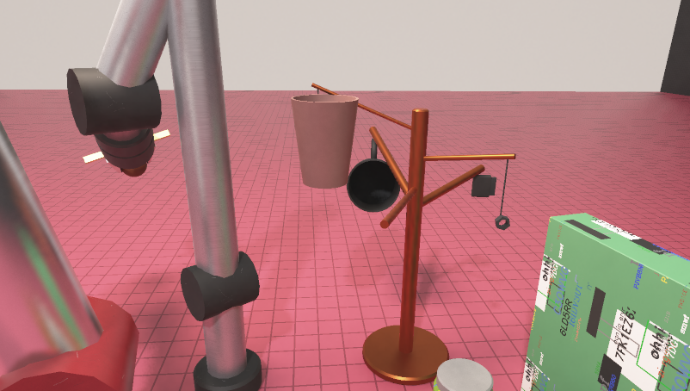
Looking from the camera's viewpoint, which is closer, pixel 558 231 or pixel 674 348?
pixel 674 348

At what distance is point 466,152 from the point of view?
2.105m

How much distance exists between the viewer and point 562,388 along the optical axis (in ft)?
1.786

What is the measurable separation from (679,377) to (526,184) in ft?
4.288

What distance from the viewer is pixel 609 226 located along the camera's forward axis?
0.515 meters

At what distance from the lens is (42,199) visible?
4.733 ft

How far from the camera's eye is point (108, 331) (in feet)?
1.347

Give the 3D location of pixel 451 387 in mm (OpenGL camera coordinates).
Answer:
(119, -215, -508)

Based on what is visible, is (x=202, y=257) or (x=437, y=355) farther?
(x=437, y=355)

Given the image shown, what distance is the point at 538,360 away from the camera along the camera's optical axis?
22.97 inches

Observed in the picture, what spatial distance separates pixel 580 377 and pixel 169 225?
1.056 meters

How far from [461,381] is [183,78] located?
464mm

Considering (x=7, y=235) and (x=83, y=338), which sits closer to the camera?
(x=7, y=235)

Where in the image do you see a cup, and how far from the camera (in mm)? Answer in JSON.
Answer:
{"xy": [324, 138], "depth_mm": 549}

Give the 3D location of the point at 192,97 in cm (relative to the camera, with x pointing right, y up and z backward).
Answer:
(-17.2, 11.0, -52.0)

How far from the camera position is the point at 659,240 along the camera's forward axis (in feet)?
3.874

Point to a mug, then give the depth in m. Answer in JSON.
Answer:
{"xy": [372, 183], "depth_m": 0.871}

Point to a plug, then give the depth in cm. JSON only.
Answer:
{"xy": [483, 186], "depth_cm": 71.8}

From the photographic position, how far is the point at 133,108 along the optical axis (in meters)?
0.515

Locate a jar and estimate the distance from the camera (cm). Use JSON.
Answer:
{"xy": [462, 384], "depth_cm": 51.3}

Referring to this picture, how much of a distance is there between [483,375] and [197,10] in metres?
0.519
